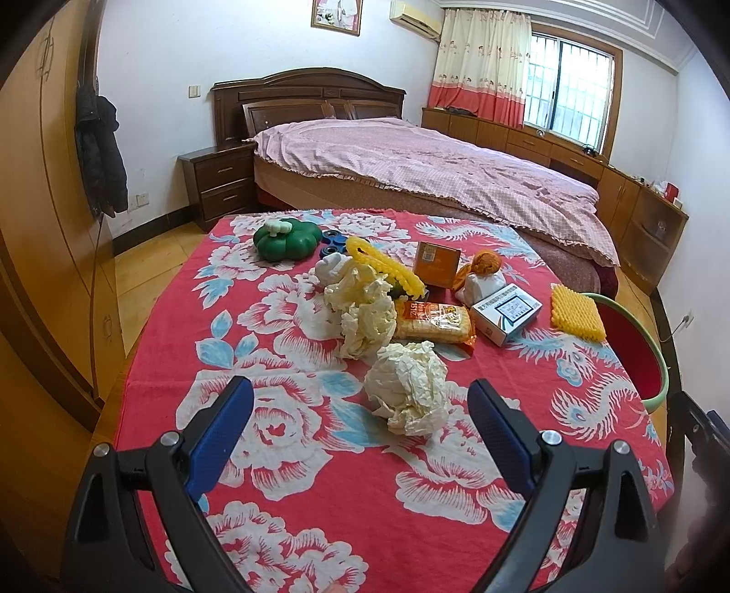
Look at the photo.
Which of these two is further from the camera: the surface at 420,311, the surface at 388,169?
That would be the surface at 388,169.
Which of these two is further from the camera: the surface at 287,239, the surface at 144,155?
That would be the surface at 144,155.
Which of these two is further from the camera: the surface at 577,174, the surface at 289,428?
That would be the surface at 577,174.
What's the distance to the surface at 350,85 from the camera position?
It's 201.7 centimetres away.
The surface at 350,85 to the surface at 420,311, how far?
About 267.1 centimetres.
